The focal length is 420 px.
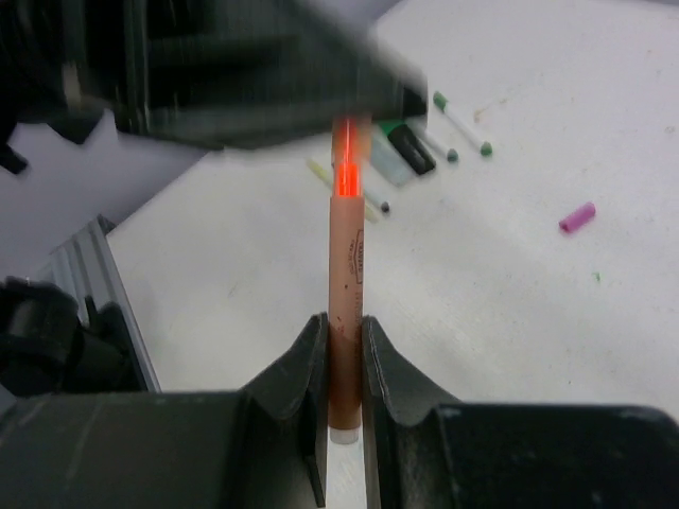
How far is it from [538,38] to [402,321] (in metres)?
0.401

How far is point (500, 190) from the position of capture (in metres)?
0.413

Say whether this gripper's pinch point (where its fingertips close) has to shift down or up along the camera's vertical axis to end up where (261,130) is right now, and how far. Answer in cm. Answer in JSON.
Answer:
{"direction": "up", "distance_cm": 5.6}

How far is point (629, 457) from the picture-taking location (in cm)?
3.1

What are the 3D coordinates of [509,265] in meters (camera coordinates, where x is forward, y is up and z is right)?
(0.368, -0.004, 0.143)

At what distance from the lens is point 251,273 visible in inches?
18.67

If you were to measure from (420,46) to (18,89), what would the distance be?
535 millimetres

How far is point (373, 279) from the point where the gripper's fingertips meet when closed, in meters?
0.263

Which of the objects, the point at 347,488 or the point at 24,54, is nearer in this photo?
the point at 24,54

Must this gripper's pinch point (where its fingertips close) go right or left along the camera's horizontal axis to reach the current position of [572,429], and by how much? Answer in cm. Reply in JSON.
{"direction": "right", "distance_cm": 1.9}

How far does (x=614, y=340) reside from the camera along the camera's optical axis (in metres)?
0.306

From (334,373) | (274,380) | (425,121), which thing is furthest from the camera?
(425,121)

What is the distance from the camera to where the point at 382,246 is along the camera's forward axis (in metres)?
0.428

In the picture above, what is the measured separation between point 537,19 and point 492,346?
0.443 m

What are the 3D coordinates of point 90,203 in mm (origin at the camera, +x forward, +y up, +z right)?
(628, 88, -391)

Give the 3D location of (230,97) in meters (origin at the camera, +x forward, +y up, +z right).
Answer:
(0.124, 0.049, -0.035)

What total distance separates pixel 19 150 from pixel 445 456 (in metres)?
0.685

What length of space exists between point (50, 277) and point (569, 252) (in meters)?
0.677

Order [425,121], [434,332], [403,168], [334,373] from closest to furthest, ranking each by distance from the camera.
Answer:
[334,373]
[434,332]
[403,168]
[425,121]

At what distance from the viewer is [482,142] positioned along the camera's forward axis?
44.5 cm

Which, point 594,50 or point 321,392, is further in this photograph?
point 594,50

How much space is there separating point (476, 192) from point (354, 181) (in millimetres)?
326

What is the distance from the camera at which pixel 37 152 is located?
551 mm

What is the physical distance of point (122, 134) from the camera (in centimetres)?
12.8

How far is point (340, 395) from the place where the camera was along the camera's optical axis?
4.94 inches

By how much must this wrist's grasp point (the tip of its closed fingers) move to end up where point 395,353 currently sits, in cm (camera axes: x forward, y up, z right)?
(-4.2, -0.6, 1.4)

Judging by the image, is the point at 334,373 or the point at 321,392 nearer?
the point at 321,392
